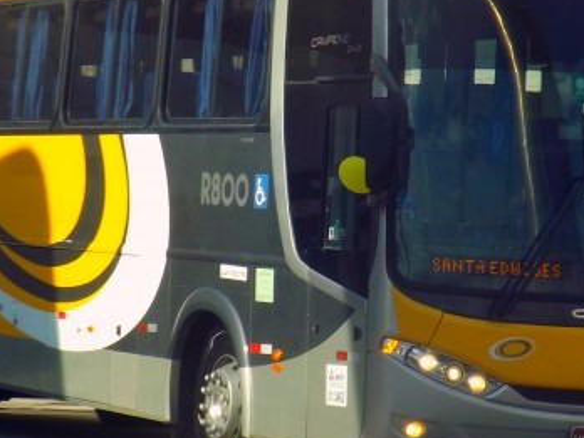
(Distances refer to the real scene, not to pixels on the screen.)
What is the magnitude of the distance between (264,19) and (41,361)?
3.78 meters

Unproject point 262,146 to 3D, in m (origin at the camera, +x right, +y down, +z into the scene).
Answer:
(-0.17, -0.41, 14.00)

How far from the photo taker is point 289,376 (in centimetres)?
1366

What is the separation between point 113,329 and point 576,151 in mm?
4120

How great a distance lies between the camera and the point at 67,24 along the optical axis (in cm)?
1678

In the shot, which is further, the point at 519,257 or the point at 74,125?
the point at 74,125

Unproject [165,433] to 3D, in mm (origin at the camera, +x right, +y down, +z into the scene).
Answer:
(-988, 1675, 19146)

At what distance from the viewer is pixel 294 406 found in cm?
1357

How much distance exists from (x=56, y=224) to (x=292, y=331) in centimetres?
350

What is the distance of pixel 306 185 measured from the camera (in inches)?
534

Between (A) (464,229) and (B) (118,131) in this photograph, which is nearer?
(A) (464,229)

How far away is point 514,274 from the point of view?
12.7 metres

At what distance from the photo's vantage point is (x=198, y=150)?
1480 cm

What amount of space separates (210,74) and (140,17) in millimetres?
1209

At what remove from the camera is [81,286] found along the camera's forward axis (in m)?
16.3

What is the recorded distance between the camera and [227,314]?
1434cm

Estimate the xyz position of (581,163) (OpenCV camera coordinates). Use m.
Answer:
(1.52, -0.29, 12.83)

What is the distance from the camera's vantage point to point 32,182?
17.1 meters

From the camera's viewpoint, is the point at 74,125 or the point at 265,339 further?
the point at 74,125

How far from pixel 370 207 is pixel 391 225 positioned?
0.60ft

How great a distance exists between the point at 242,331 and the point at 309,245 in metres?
0.94
